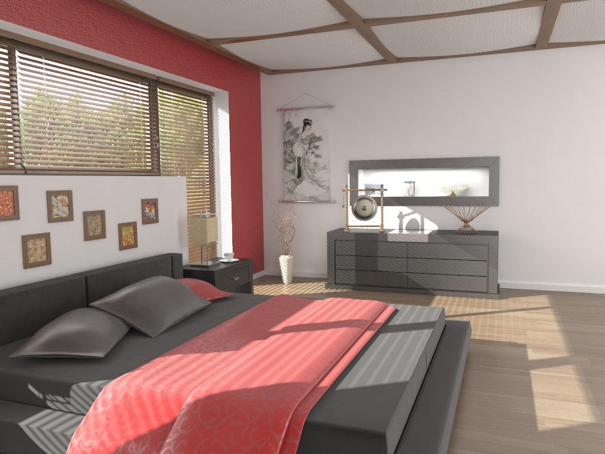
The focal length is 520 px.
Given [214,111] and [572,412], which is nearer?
[572,412]

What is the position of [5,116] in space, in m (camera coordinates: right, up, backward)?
(-1.86, 0.69, -3.27)

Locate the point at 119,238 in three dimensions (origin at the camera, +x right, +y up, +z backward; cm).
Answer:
(-135, -8, -386)

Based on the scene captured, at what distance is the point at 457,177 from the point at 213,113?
276 cm

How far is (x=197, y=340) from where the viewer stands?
2.66 metres

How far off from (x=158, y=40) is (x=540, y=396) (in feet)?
12.7

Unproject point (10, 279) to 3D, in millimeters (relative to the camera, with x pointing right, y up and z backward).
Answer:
(-1679, -305, -3018)

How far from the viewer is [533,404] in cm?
266

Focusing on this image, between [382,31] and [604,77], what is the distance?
2323 millimetres

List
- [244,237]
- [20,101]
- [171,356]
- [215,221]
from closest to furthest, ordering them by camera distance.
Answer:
[171,356]
[20,101]
[215,221]
[244,237]

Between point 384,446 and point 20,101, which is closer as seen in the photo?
point 384,446

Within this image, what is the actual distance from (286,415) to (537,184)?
437 cm

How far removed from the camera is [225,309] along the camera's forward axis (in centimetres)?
345

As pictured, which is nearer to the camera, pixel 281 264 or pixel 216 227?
pixel 216 227

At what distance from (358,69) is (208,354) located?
4256 mm

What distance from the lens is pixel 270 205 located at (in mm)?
5968

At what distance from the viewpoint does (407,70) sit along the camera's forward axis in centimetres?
565

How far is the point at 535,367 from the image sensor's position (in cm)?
317

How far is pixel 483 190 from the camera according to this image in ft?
18.8

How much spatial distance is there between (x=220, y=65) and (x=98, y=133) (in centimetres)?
174

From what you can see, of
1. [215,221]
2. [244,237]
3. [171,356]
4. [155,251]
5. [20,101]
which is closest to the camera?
[171,356]

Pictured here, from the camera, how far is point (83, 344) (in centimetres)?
248

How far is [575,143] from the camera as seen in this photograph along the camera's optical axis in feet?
16.9
